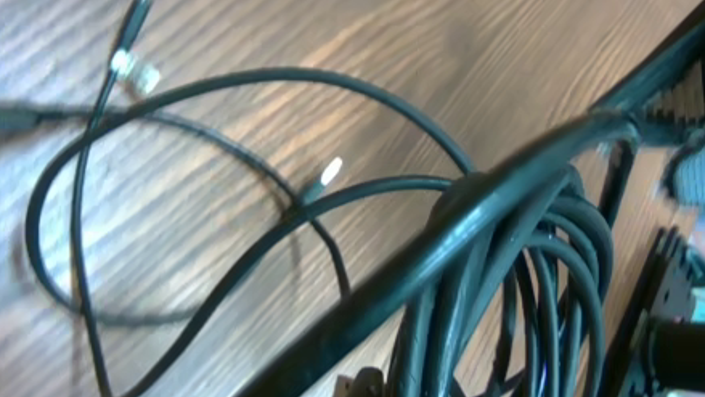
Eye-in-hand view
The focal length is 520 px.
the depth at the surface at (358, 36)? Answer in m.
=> 0.351 metres
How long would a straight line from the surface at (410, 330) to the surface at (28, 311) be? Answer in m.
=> 0.220 metres
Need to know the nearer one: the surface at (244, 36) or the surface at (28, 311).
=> the surface at (28, 311)
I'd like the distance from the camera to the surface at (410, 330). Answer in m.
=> 0.072 metres
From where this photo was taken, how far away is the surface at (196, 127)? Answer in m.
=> 0.285 metres
